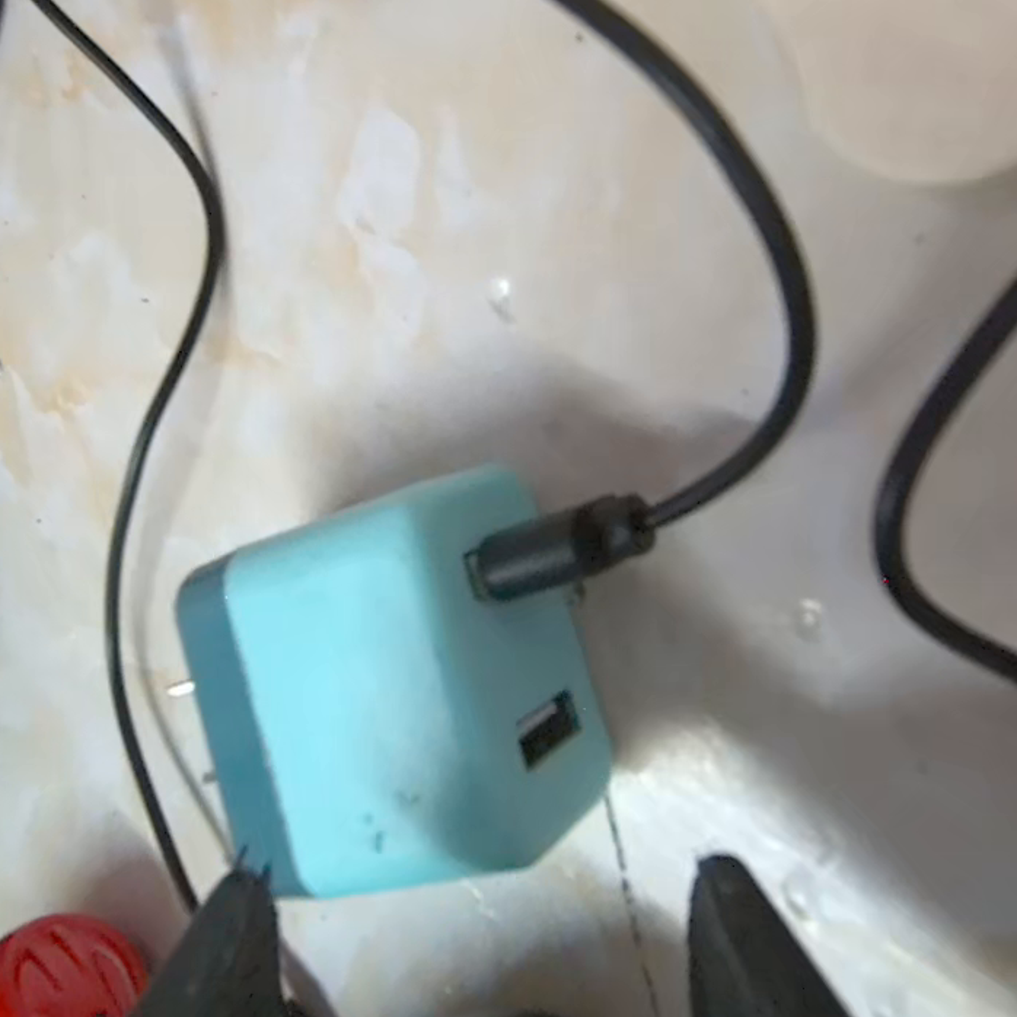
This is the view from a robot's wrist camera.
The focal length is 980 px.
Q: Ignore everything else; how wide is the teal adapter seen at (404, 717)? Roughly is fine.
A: 49 millimetres
